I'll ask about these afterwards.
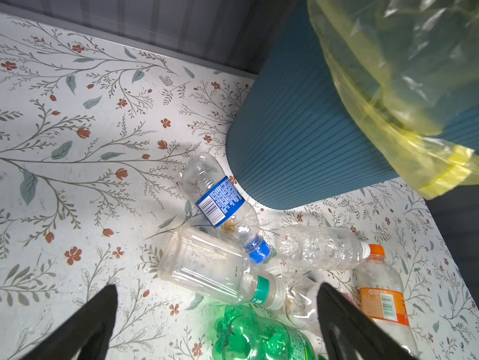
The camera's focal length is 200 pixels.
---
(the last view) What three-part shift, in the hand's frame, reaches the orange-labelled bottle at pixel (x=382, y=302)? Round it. Move 10 inches right, 8 inches down and 5 inches forward.
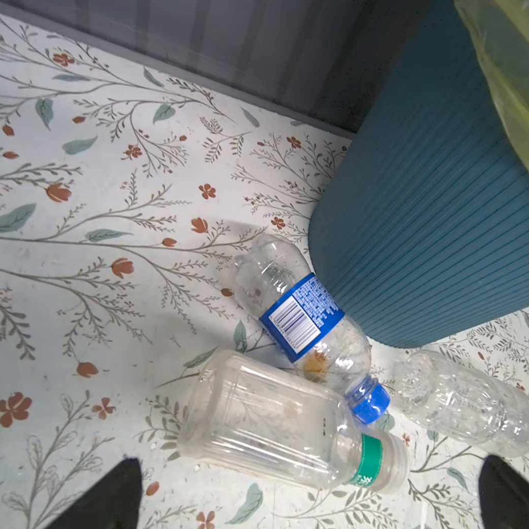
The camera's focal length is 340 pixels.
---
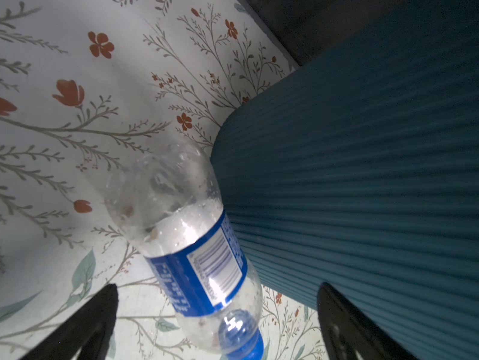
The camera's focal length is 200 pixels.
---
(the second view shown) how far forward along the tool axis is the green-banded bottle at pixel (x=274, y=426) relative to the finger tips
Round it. Something like 3 inches.
